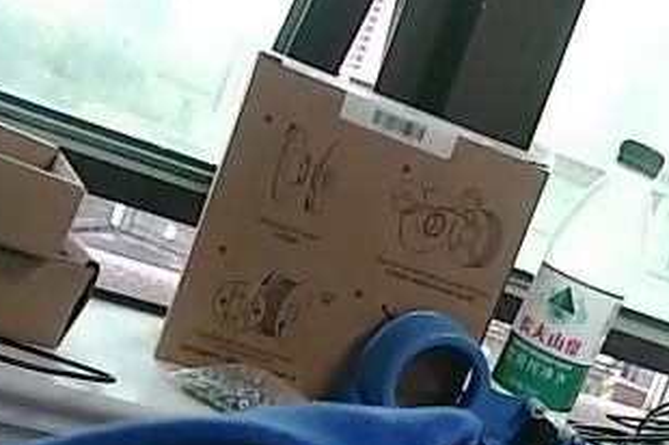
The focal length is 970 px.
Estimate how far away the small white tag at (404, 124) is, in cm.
55.4
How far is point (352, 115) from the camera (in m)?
0.56
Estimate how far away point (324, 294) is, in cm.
58.3
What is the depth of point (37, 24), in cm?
82.3
